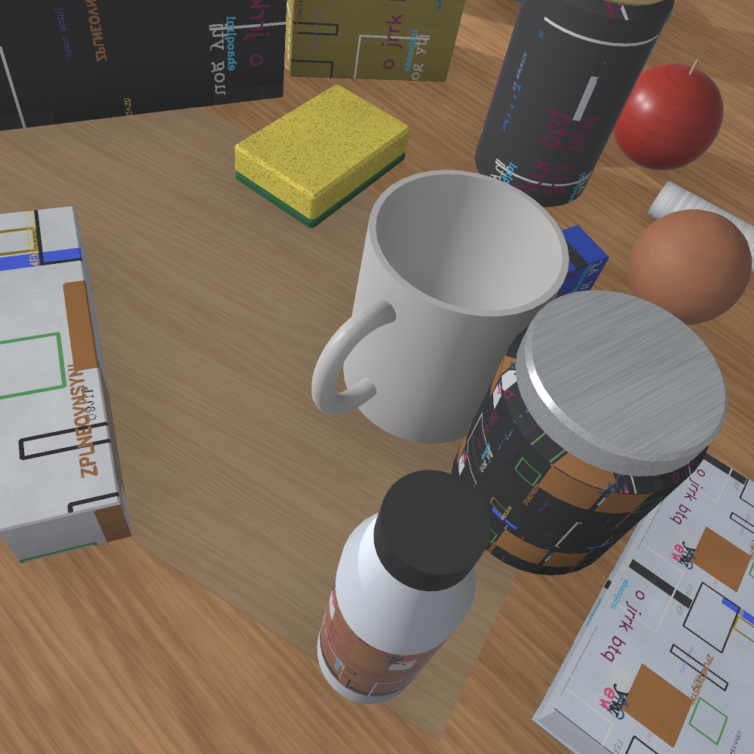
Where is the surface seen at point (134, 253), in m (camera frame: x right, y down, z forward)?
(-0.138, -0.070, 0.401)

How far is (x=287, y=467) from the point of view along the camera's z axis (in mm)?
338

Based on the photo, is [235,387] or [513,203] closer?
[513,203]

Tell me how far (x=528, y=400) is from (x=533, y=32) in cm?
24.6

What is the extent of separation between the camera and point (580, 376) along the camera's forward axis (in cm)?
25.2

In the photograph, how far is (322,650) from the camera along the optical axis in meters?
0.28

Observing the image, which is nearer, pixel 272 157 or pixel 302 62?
pixel 272 157

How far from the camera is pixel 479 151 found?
477 mm

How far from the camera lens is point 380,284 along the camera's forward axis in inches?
11.47

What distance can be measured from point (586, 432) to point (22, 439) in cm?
22.2

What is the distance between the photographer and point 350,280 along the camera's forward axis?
0.41 m

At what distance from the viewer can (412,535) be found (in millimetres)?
185

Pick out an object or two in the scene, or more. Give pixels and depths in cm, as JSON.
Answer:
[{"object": "ball", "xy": [691, 265], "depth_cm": 38.3}, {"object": "sponge", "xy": [321, 154], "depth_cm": 43.4}]

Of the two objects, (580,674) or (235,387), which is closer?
(580,674)

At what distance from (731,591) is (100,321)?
1.082 ft

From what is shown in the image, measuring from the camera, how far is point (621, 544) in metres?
0.34

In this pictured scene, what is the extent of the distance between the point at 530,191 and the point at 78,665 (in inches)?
14.49

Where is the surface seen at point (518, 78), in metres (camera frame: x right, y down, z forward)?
(0.083, -0.176, 0.416)
